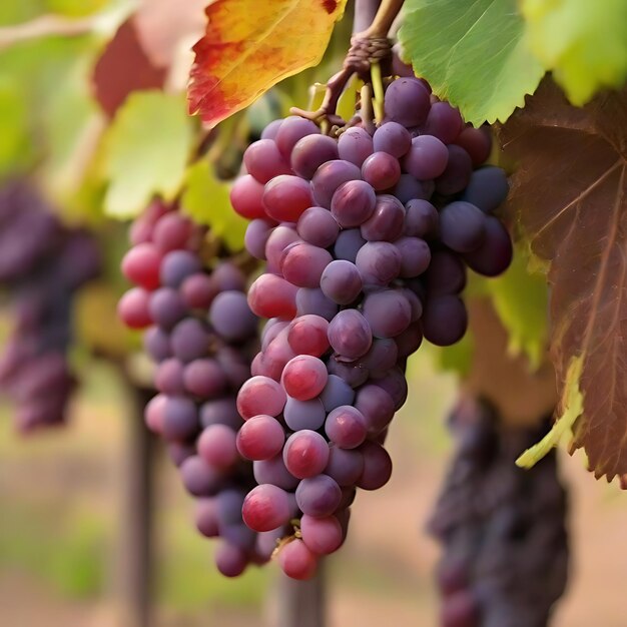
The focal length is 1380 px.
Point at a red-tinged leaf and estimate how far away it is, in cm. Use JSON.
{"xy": [124, 70], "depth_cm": 63.3}
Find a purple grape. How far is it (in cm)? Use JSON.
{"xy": [350, 335], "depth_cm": 43.7}
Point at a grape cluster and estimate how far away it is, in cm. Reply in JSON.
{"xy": [352, 297], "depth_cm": 44.6}
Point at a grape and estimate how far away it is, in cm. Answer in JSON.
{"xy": [492, 250], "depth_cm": 47.4}
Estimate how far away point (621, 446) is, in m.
0.447
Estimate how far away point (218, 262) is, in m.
0.584
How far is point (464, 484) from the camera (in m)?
0.730
